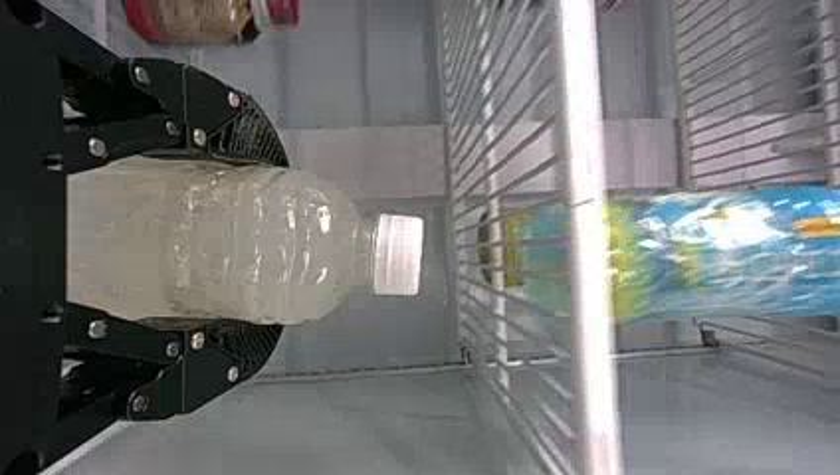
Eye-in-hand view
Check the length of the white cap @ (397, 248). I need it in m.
~0.029 meters

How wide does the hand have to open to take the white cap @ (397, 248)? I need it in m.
~0.017 meters

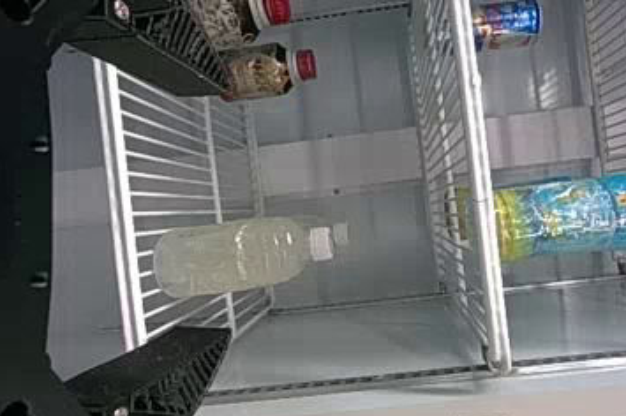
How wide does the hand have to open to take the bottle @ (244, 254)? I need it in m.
~0.059 meters

